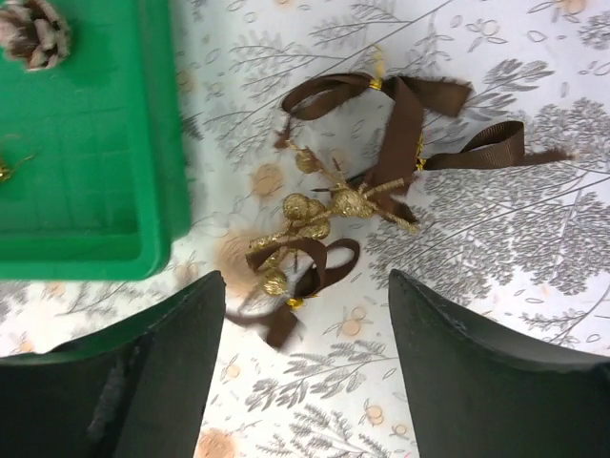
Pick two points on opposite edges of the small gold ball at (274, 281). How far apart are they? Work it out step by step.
True size ≈ 1.6 cm
Edge pixels: (273, 296), (276, 269)
Apparent size = √((276 - 273)² + (296 - 269)²) = 27 px
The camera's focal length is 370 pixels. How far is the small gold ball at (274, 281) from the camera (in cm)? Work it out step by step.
Distance = focal length × true size / apparent size = 370 × 1.6 / 27 = 21.9 cm
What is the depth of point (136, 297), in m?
0.262
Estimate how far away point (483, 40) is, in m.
0.200
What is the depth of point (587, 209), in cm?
20.4
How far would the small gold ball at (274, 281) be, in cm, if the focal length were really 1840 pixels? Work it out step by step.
Distance = focal length × true size / apparent size = 1840 × 1.6 / 27 = 109.0 cm
